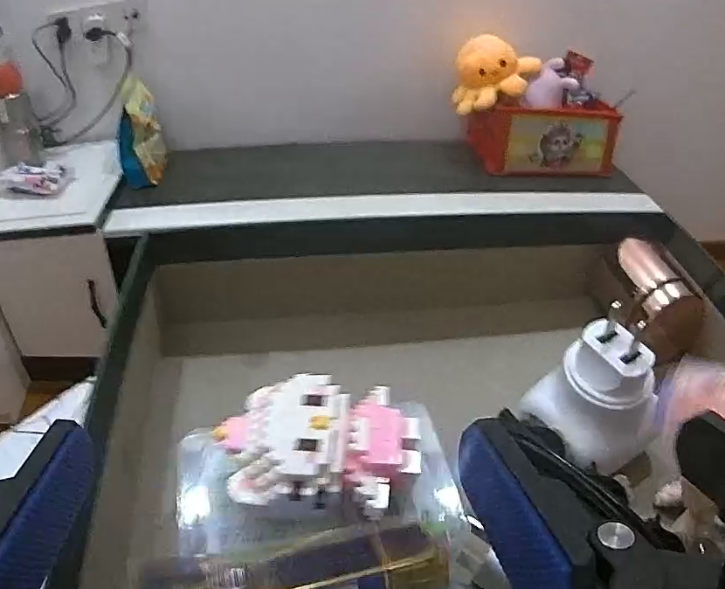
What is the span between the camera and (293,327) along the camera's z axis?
24.8 centimetres

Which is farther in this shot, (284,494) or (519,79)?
(519,79)

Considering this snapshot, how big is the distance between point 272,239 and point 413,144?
1044mm

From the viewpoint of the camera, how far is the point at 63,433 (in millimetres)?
91

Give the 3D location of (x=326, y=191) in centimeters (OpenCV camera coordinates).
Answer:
(-6.7, -19.6, 101.6)

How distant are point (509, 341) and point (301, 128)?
1.04m

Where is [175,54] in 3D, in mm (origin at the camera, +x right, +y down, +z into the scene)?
(-392, -524, 1035)

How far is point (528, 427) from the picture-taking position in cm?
18.3

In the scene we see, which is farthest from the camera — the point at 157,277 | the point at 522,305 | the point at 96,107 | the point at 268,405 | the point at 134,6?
the point at 96,107

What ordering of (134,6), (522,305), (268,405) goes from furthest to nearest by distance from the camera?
(134,6) > (522,305) > (268,405)

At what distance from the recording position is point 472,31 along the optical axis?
1095 millimetres

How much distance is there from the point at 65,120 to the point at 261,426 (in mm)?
1225

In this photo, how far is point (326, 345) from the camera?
24.5cm

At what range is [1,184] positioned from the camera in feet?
3.04

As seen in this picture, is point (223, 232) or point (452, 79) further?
point (452, 79)

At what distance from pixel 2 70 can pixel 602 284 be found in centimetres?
117.2

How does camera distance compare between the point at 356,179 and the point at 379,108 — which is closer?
the point at 356,179

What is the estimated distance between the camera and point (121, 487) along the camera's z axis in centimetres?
15.8

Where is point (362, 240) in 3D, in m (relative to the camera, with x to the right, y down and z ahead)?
(0.000, -0.024, 0.241)

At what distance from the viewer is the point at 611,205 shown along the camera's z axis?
1023mm

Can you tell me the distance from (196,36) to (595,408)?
44.08 inches

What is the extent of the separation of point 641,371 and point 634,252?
107 millimetres

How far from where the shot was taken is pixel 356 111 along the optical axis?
3.878 ft
